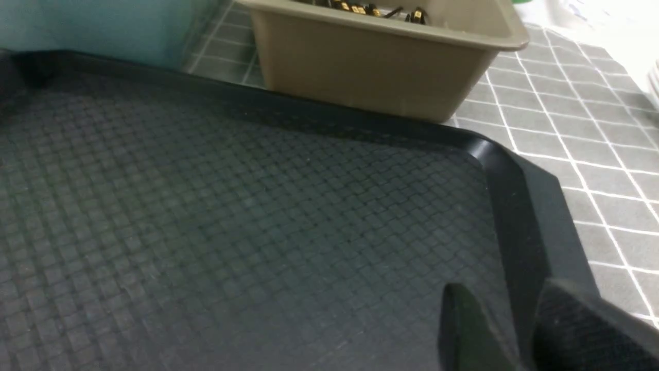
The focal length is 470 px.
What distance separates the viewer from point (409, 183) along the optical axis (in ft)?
1.084

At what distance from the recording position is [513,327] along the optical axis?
254 millimetres

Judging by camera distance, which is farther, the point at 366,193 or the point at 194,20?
the point at 194,20

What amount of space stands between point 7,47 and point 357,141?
296 millimetres

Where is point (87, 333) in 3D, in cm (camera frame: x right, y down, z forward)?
(-11.8, 6.5, 22.0)

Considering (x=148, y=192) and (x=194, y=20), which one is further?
(x=194, y=20)

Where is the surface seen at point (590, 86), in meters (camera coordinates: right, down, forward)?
(0.257, -0.110, 0.482)

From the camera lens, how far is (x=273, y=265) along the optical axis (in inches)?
10.34

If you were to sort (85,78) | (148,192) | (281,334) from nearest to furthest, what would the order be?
(281,334), (148,192), (85,78)

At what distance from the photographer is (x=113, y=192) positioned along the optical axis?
288 millimetres

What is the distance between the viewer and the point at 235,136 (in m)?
0.344

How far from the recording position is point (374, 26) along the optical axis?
317 mm

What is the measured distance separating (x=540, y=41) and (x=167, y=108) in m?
0.431

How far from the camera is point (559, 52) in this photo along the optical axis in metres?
0.535

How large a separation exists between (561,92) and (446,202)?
23.1 centimetres

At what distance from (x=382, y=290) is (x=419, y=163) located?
0.123m

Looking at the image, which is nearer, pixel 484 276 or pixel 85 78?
pixel 484 276

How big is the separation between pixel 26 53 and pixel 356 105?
10.27 inches

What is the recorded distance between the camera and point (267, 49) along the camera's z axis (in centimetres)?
35.6

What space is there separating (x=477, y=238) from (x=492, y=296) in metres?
0.043

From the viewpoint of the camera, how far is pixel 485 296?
0.267 metres

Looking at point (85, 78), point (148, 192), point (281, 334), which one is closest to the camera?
point (281, 334)

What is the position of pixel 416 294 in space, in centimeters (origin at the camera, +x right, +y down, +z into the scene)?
(4.3, 5.6, 26.0)
